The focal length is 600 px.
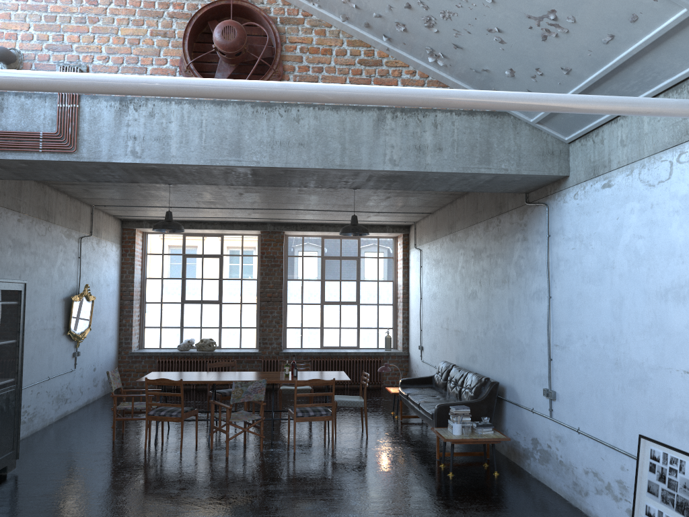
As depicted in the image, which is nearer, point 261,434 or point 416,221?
point 261,434

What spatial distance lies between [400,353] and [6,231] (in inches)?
354

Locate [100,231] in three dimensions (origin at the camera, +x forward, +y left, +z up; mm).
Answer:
(12341, 5045, 550)

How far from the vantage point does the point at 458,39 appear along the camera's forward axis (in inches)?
216

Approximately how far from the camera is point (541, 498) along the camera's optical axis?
20.8 feet

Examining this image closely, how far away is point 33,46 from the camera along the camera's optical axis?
5.99 meters

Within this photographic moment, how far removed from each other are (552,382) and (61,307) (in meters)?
8.05

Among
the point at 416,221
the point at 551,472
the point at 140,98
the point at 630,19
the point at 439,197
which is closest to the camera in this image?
the point at 630,19

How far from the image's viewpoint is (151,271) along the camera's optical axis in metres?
14.7

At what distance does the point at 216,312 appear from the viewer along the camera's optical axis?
14836 millimetres

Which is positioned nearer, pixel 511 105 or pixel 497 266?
pixel 511 105

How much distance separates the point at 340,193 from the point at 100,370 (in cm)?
651

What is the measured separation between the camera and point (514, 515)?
5835 mm

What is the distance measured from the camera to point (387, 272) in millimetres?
15330

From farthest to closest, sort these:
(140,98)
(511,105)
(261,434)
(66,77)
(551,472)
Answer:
(261,434)
(551,472)
(140,98)
(511,105)
(66,77)

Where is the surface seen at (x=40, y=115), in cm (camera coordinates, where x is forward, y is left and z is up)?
(585, 298, 140)

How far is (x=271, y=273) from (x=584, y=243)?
9.26 m

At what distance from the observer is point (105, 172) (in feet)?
20.9

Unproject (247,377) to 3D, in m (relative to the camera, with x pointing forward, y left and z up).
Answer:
(9.08, 1.47, -1.81)

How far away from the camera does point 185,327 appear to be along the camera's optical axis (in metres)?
14.7

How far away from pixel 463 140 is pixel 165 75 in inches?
124

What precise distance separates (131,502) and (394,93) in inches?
204

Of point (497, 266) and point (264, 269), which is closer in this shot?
point (497, 266)
